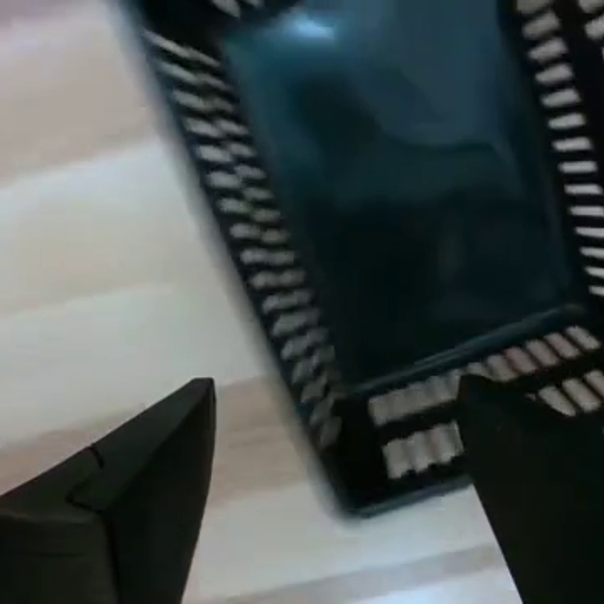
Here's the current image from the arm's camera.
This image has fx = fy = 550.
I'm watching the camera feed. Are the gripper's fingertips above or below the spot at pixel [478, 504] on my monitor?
Above.
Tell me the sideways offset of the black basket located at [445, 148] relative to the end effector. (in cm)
4.0 centimeters to the right.
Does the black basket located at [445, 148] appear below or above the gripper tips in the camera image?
Above.
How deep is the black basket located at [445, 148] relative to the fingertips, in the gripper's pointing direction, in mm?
79 millimeters.
